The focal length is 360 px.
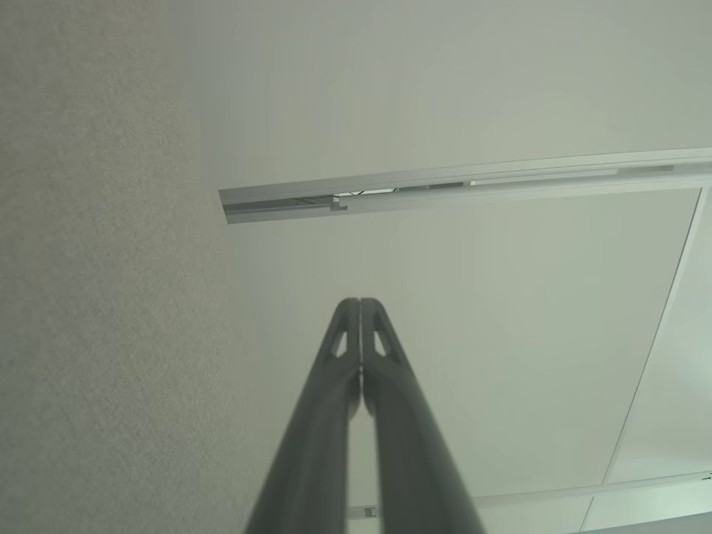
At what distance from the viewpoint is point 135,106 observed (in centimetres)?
23.9

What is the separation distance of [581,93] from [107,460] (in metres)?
0.759

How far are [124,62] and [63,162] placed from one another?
0.100 metres

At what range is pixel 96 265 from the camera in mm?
187

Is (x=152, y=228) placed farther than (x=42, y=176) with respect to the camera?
Yes

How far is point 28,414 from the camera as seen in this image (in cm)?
14.3

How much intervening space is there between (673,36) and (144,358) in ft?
2.765

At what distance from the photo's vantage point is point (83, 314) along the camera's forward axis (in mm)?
176

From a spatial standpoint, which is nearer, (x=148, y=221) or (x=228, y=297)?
(x=148, y=221)

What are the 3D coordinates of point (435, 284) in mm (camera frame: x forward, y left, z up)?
(729, -162, -36)

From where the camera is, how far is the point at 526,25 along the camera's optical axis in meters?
0.558

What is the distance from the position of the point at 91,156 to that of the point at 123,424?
0.145 m

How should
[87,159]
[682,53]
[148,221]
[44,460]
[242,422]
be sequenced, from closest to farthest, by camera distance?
[44,460] < [87,159] < [148,221] < [242,422] < [682,53]

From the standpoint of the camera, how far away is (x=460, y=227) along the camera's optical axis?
686 mm

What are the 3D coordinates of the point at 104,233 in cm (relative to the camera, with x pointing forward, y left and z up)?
(19.6, 13.5, 1.8)

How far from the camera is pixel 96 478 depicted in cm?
17.2

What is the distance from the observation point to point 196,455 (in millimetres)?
260

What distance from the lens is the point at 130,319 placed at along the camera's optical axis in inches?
8.18

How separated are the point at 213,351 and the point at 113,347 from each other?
0.121 meters

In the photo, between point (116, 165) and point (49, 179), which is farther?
point (116, 165)

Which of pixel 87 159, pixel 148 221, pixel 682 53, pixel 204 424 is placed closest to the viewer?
pixel 87 159

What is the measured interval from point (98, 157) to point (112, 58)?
0.230 feet

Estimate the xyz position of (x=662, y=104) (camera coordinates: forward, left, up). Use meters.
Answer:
(0.596, -0.524, 0.278)
